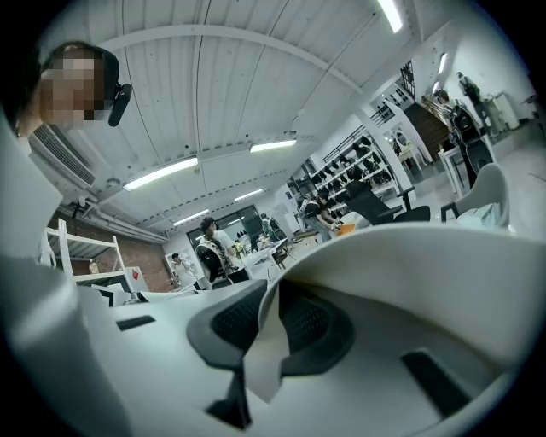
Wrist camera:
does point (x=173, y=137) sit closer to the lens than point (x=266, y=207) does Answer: yep
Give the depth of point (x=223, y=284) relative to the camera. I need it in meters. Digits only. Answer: 1.23
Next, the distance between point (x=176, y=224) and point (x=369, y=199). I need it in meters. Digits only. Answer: 5.01
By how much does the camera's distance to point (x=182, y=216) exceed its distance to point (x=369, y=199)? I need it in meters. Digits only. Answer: 2.43
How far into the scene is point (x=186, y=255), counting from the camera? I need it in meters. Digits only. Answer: 4.23
